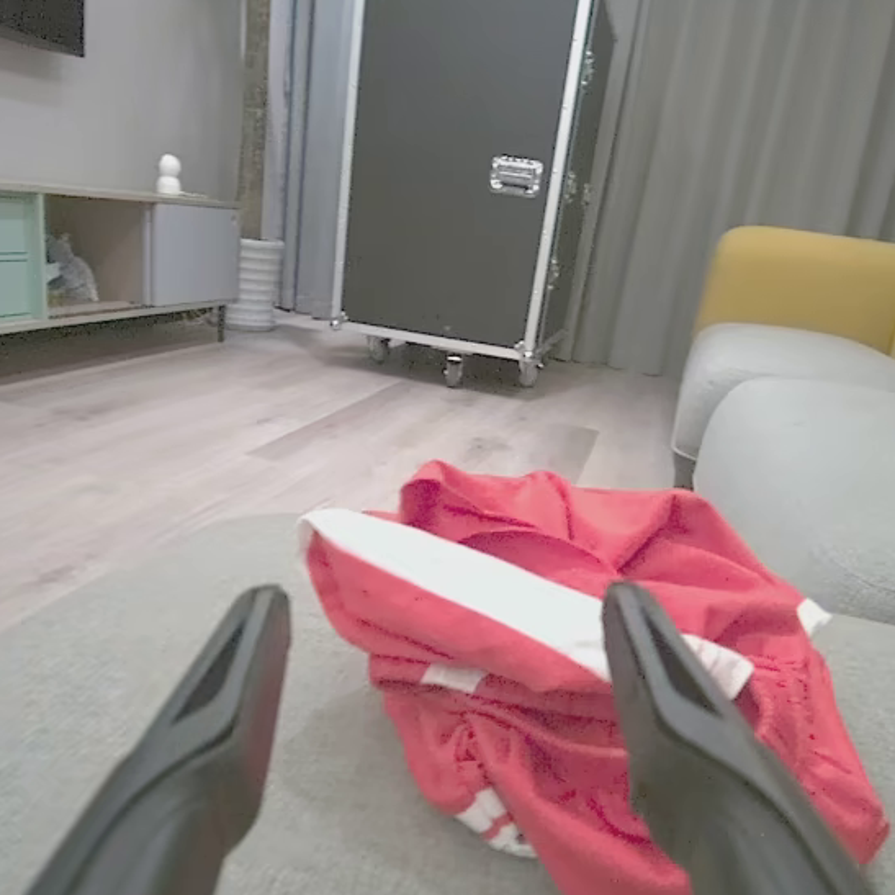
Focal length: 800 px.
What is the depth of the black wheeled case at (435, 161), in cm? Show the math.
Actual span ~ 74.3 cm
Opposite edges: (340, 153), (573, 173)
Apparent span = sqrt((573 - 340)**2 + (173 - 153)**2) = 234 px
Distance = focal length * actual span / apparent span = 800 * 74.3 / 234 = 254.0 cm
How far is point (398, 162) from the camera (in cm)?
252.8
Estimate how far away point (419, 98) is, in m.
2.45
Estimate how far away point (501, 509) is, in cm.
30.0
